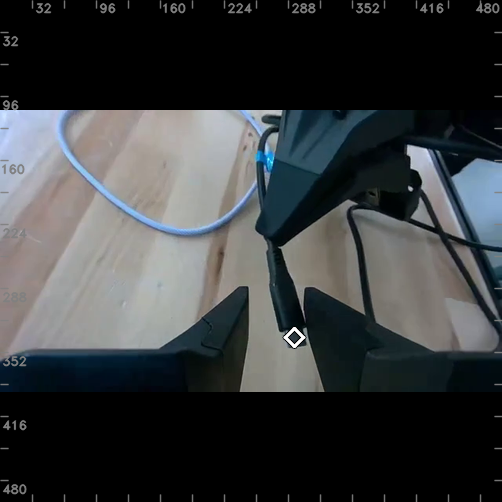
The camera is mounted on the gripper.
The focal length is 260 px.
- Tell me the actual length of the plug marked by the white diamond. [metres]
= 0.045
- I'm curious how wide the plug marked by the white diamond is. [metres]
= 0.010
